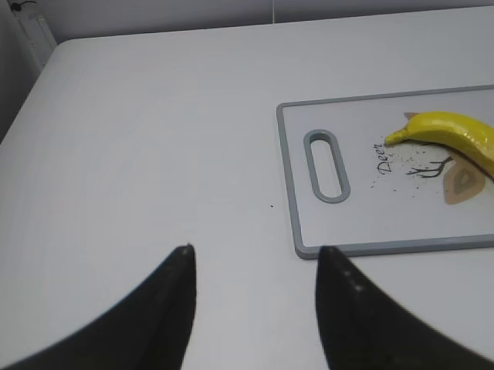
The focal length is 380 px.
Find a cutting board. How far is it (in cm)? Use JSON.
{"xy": [411, 196], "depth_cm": 39.7}
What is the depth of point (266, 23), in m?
0.691
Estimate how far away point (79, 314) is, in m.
0.353
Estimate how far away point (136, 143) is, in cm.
49.5
